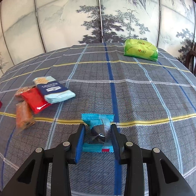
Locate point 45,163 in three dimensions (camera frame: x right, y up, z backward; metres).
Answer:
(-0.044, -0.055, -0.054)

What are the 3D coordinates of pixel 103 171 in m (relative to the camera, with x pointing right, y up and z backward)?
(0.007, -0.092, -0.090)

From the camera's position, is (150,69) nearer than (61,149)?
No

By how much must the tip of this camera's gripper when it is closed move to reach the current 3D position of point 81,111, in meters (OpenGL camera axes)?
(-0.029, 0.019, -0.031)

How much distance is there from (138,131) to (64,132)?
11.5 centimetres

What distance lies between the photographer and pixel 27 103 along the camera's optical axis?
15.7cm

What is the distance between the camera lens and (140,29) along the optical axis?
516 millimetres

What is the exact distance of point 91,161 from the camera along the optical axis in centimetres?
10.1

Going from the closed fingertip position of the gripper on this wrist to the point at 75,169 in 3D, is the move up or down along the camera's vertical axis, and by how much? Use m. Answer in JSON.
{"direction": "down", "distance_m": 0.051}

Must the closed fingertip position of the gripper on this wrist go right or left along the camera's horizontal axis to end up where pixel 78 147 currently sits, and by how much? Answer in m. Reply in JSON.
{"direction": "left", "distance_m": 0.018}

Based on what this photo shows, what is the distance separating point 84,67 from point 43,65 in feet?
0.688

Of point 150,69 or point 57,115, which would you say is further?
point 150,69

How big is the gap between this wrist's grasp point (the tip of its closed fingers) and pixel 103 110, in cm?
3.8

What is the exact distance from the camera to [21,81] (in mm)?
274

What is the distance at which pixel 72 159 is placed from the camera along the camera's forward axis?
6.1 centimetres

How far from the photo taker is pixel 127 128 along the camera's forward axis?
129 millimetres

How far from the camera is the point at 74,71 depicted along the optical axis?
261mm

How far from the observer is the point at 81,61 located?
0.304 m

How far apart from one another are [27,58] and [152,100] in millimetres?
1026

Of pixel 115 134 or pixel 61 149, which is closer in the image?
pixel 61 149

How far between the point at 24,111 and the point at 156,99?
26.9 centimetres

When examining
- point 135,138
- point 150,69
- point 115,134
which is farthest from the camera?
point 150,69

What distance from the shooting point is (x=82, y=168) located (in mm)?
94

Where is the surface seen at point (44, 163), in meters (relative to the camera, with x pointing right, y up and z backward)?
(-0.044, -0.053, -0.052)

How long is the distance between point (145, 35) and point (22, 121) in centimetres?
87.1

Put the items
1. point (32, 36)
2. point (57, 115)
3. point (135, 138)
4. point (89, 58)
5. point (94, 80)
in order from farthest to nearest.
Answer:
1. point (32, 36)
2. point (89, 58)
3. point (94, 80)
4. point (57, 115)
5. point (135, 138)

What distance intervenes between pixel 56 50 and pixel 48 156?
0.611 meters
